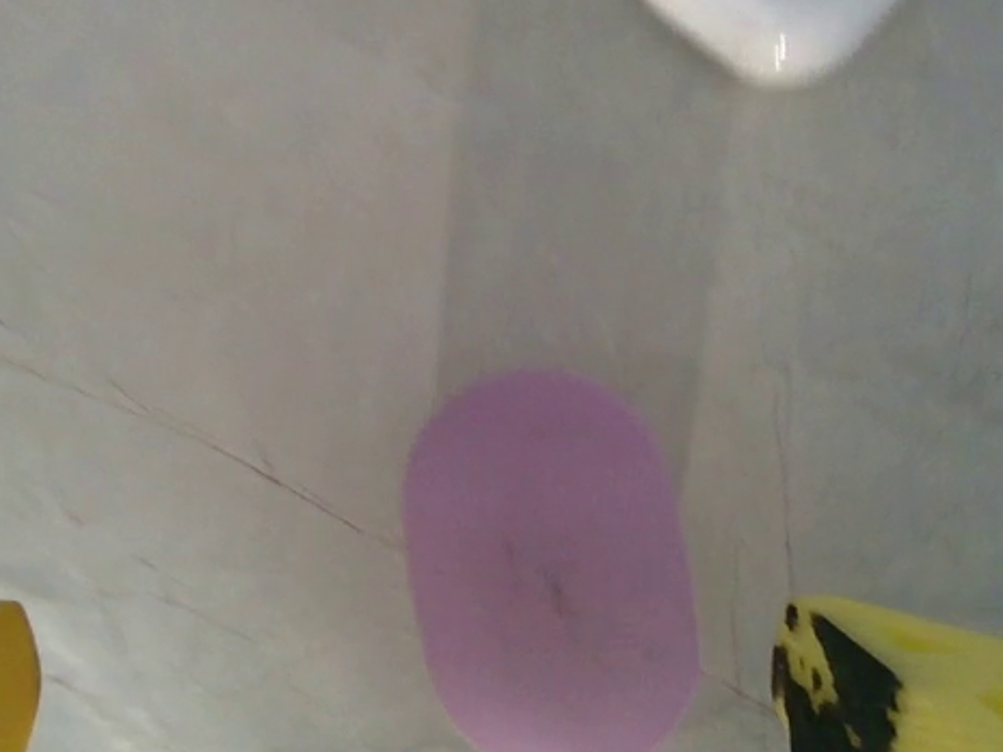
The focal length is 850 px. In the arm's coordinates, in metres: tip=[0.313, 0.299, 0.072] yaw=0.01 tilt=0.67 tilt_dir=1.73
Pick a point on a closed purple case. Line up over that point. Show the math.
Closed purple case: at (552, 571)
Going straight down, the gripper lands at: (428, 608)
Offset right in the picture ≈ 0.018 m
Offset up in the picture ≈ 0.006 m
Picture right, in the arm's axes = (cos(yaw), sin(yaw)) = (cos(0.01), sin(0.01)) = (1.000, 0.010)
Picture up, in the arm's axes = (-sin(yaw), cos(yaw)) = (-0.010, 1.000)
Move = offset right × picture right + offset up × picture up = 0.018 × (1.000, 0.010) + 0.006 × (-0.010, 1.000) = (0.018, 0.006) m
New position = tip + move = (0.313, 0.299) + (0.018, 0.006) = (0.331, 0.305) m
Length of the move = √(0.018² + 0.006²) = 0.019 m
Lined up to begin with (within 0.02 m)? 0.019 < 0.02, so yes
